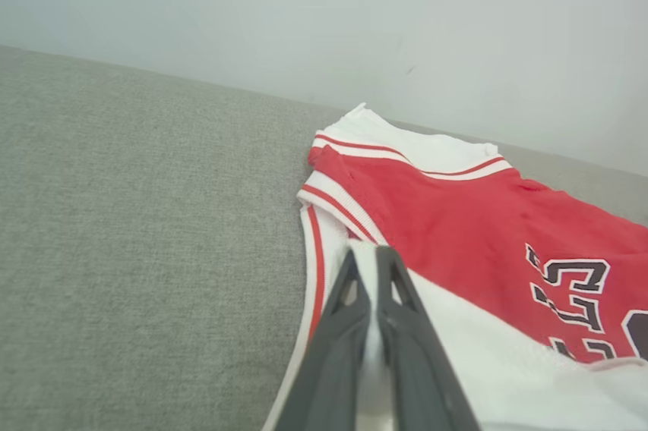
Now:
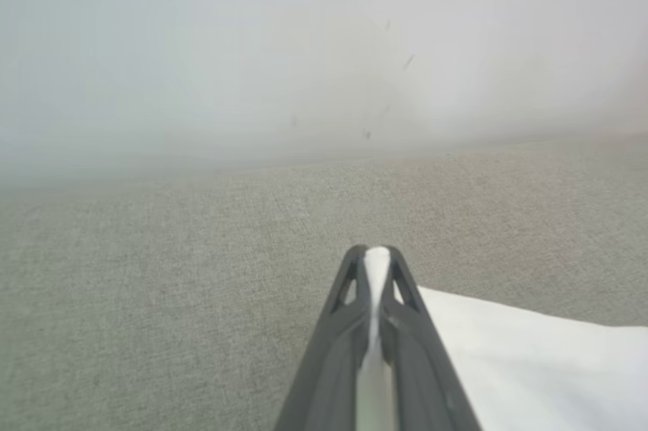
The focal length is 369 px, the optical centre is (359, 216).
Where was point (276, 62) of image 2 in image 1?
[300, 19]
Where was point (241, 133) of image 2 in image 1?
[263, 73]
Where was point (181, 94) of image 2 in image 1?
[225, 29]
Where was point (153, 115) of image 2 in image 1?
[200, 42]
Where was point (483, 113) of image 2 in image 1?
[459, 101]
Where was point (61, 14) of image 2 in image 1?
out of view
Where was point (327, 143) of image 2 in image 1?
[328, 97]
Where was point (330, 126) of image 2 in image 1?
[333, 83]
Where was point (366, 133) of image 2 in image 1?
[361, 97]
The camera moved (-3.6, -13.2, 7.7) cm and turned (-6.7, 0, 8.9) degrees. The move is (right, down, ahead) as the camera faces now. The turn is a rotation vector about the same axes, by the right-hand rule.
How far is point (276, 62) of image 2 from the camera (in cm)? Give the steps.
In image 1: (300, 19)
Lens distortion: small
Without the rotation = (300, 19) rotated by (6.7, 0, -8.9) degrees = (260, -27)
Disparity in y = -27 - 62 = -89 px
Pixels from centre = -27 - 216 = -243 px
Depth = (focal length * move down - pixels from centre * move ahead) / disparity = (369 * (-13.2) - (-243) * 7.7) / (-89) = (-4870.8 - (-1871.1)) / (-89) = -2999.7 / (-89) = 33.7 cm
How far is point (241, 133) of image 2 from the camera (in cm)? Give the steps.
In image 1: (263, 73)
Lens distortion: small
Without the rotation = (263, 73) rotated by (6.7, 0, -8.9) degrees = (232, 39)
Disparity in y = 39 - 133 = -94 px
Pixels from centre = 39 - 216 = -177 px
Depth = (focal length * move down - pixels from centre * move ahead) / disparity = (369 * (-13.2) - (-177) * 7.7) / (-94) = (-4870.8 - (-1362.9)) / (-94) = -3507.9 / (-94) = 37.3 cm
